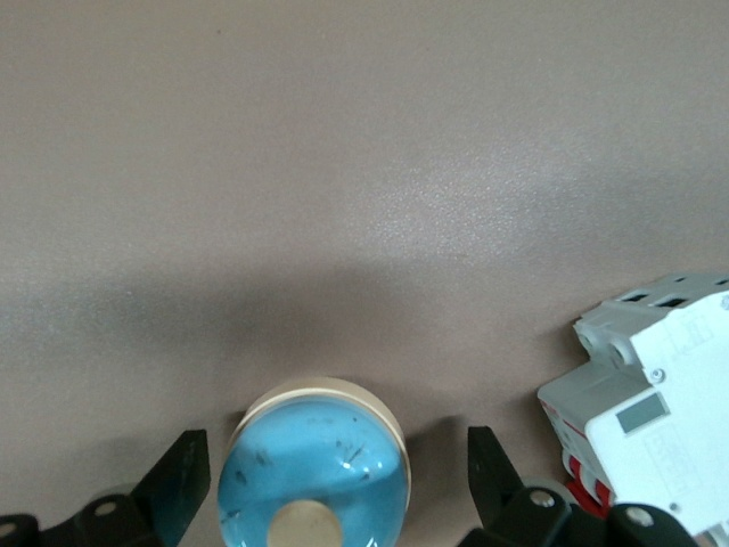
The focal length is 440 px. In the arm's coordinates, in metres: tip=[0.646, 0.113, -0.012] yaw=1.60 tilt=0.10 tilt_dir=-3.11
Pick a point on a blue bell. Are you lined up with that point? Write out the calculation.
Blue bell: at (317, 467)
Going straight down, the gripper lands at: (338, 435)
Error right in the image: about -0.003 m
Error up in the image: about 0.007 m, after correcting for the viewing angle (in raw pixels, the point is below the landing spot)
Image right, in the arm's axes = (cos(yaw), sin(yaw)) = (cos(1.60), sin(1.60)) = (-0.029, 1.000)
Image up, in the arm's axes = (-sin(yaw), cos(yaw)) = (-1.000, -0.029)
Move = error right * image right + error up * image up = -0.003 * (-0.029, 1.000) + 0.007 * (-1.000, -0.029) = (-0.007, -0.003) m
Goal = tip + move = (0.646, 0.113) + (-0.007, -0.003) = (0.639, 0.110) m
Distance to move = sqrt((-0.007)^2 + (-0.003)^2) = 0.008 m
Lined up (within 0.02 m)? 0.008 < 0.02, so yes
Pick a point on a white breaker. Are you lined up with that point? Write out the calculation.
White breaker: at (656, 417)
Going straight down, the gripper lands at: (338, 435)
Error right in the image: about 0.092 m
Error up in the image: about 0.019 m
Image right, in the arm's axes = (cos(yaw), sin(yaw)) = (cos(1.60), sin(1.60)) = (-0.029, 1.000)
Image up, in the arm's axes = (-sin(yaw), cos(yaw)) = (-1.000, -0.029)
Move = error right * image right + error up * image up = 0.092 * (-0.029, 1.000) + 0.019 * (-1.000, -0.029) = (-0.022, 0.091) m
Goal = tip + move = (0.646, 0.113) + (-0.022, 0.091) = (0.624, 0.204) m
Distance to move = sqrt((-0.022)^2 + 0.091^2) = 0.094 m
Lined up (within 0.02 m)? 0.094 >= 0.02, so no
